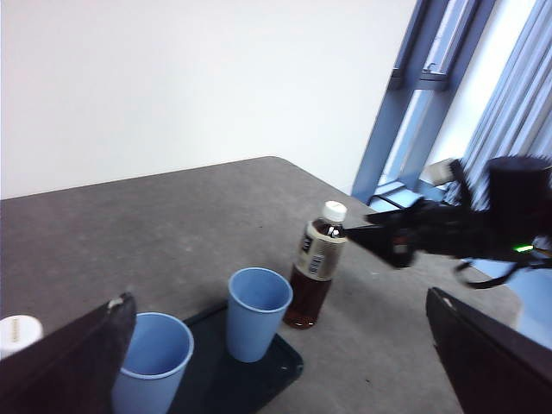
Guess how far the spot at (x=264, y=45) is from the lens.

about 101.1 cm

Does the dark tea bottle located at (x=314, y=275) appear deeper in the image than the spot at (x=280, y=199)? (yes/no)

no

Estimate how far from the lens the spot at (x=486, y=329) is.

about 9.2 cm

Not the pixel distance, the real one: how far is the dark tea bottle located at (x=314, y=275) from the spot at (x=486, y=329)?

about 49.4 cm

